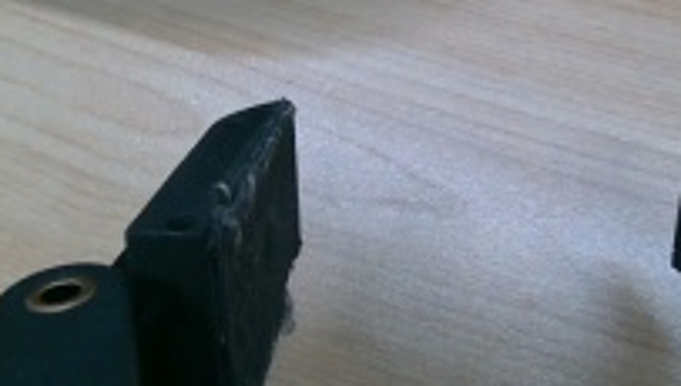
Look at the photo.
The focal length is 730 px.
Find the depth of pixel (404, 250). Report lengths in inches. 4.8
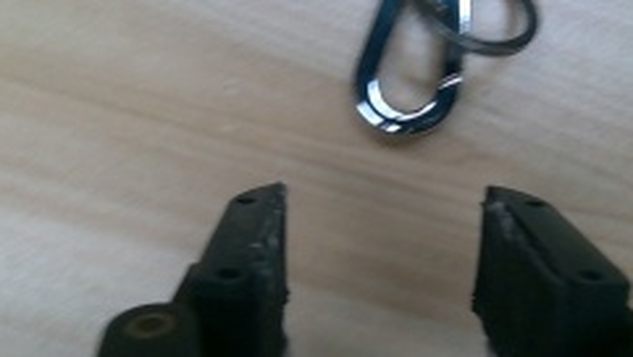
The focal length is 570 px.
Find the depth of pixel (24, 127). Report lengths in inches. 5.2
